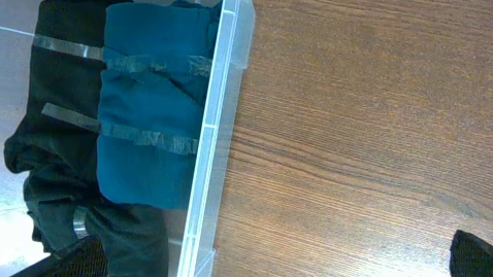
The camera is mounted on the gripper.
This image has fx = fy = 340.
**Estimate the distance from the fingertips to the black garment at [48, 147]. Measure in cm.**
Approximately 32.1 centimeters.

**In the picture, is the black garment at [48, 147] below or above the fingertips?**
Above.

